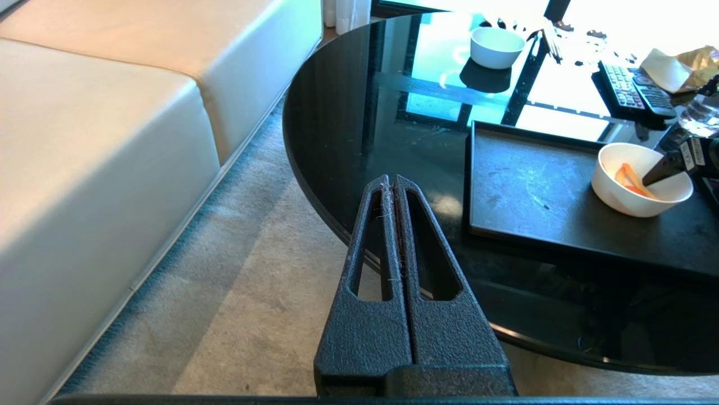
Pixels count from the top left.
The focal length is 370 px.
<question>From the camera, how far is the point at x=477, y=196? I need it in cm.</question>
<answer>53.3</answer>
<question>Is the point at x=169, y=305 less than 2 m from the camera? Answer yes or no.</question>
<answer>Yes</answer>
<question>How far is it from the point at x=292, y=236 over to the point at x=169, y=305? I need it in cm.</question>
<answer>34.1</answer>
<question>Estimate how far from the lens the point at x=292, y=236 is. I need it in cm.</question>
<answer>102.4</answer>
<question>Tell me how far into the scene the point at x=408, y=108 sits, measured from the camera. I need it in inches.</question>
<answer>26.9</answer>
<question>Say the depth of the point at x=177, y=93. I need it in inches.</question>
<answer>29.5</answer>
